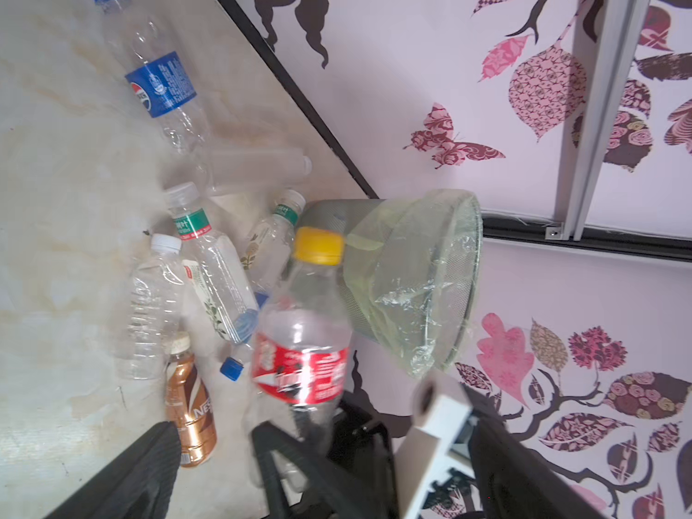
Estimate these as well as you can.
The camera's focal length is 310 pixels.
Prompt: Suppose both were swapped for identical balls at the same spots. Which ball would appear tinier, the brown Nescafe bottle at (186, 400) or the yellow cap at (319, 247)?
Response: the brown Nescafe bottle

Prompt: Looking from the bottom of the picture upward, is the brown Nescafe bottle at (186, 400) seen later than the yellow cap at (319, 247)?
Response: no

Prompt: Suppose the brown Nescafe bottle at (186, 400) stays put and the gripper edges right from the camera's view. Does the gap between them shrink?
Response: no

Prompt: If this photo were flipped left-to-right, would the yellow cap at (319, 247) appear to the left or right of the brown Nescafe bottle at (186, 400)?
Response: left

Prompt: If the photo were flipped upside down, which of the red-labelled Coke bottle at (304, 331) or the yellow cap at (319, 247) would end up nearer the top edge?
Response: the red-labelled Coke bottle

